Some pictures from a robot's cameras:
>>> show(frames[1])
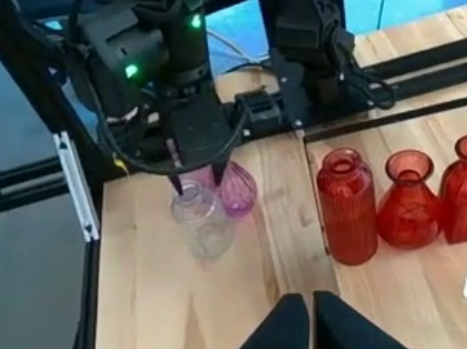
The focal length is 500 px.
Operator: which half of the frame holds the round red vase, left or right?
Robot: Right.
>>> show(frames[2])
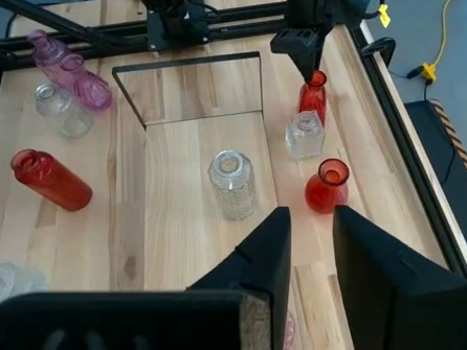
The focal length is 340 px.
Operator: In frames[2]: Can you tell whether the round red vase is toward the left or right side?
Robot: Left.
